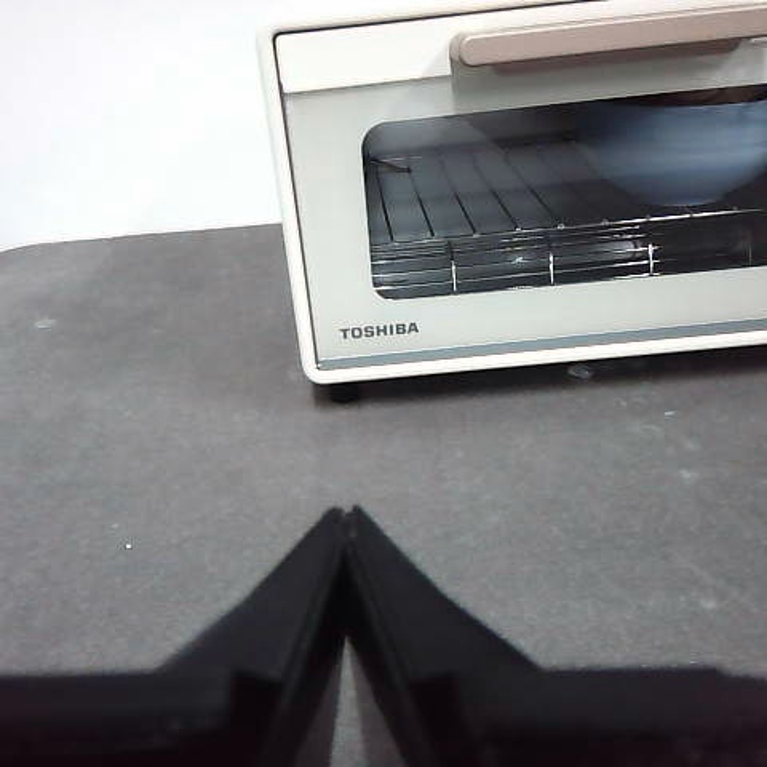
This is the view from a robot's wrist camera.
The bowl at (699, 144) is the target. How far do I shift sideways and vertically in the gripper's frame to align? Go 16.2 centimeters right and 5.7 centimeters up.
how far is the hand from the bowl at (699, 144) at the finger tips It measures 30.2 centimeters.
